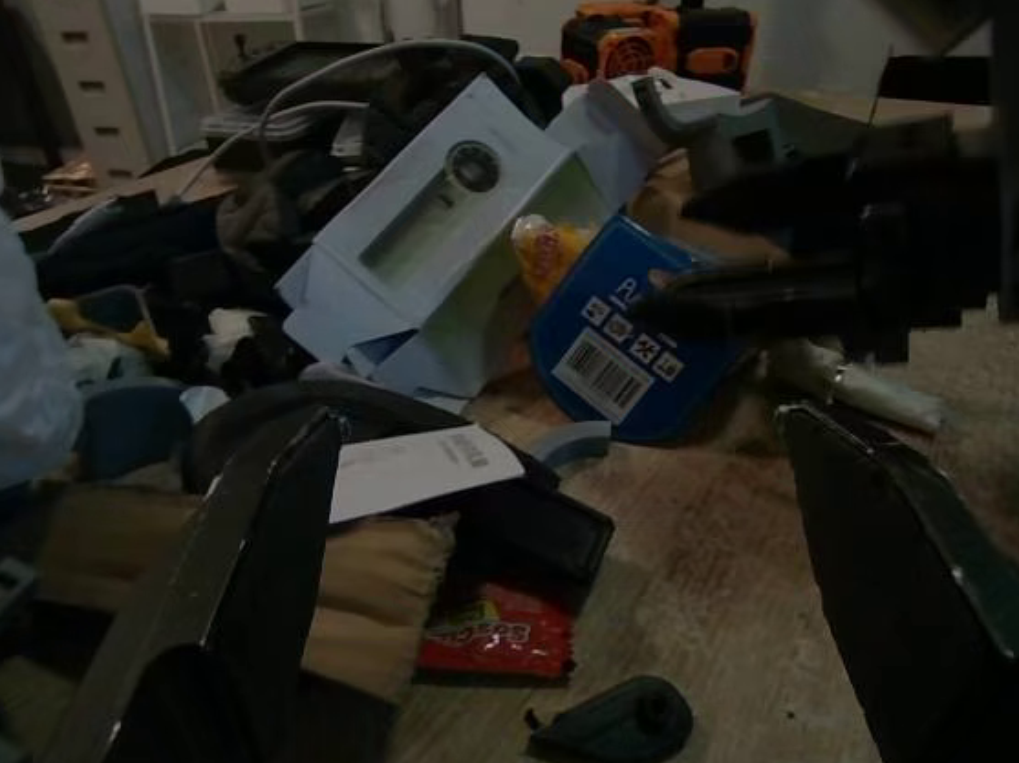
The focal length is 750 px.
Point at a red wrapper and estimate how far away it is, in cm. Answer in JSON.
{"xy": [496, 634], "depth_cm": 21.0}
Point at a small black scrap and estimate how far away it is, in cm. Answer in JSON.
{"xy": [611, 721], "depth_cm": 18.9}
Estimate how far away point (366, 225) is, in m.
0.311
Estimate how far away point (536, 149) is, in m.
0.335
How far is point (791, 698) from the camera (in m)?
0.198
